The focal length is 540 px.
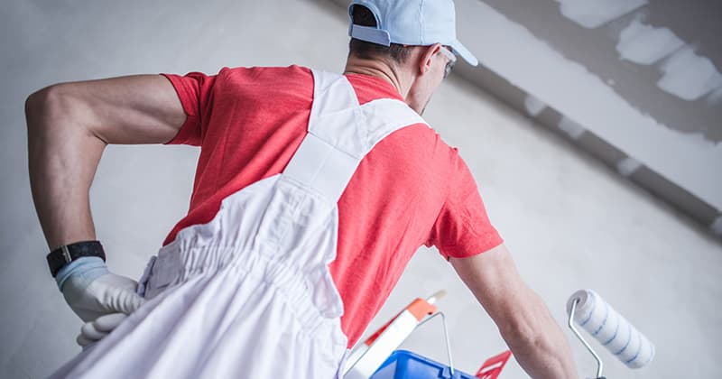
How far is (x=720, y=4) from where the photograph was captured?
5.74 feet

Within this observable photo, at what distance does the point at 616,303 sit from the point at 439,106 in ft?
3.32

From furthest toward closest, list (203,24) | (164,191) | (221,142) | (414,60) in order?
1. (203,24)
2. (164,191)
3. (414,60)
4. (221,142)

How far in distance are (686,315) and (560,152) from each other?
80 cm

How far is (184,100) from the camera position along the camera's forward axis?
907 mm

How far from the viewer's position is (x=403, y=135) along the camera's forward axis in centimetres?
86

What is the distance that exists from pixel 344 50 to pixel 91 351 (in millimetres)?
1719

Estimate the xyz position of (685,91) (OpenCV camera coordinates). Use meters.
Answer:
(1.23, -0.37, 2.04)

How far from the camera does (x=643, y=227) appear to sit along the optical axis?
89.3 inches

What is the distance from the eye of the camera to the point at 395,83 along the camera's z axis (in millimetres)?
1070

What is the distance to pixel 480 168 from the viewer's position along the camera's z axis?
2125mm

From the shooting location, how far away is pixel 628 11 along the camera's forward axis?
1.88 m

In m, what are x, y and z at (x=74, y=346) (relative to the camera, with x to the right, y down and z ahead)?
(-0.77, 0.42, 1.45)

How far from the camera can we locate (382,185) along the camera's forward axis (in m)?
0.81

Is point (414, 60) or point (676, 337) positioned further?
point (676, 337)

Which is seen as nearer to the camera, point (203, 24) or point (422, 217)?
point (422, 217)

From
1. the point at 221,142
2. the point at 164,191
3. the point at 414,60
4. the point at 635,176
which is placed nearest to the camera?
the point at 221,142

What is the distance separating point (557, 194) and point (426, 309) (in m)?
1.26

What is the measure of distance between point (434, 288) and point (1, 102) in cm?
148

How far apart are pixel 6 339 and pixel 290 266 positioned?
43.8 inches

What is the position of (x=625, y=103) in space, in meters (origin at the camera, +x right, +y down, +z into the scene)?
(1.07, -0.35, 2.16)

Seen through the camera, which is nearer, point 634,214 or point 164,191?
point 164,191

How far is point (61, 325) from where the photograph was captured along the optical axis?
4.77 ft
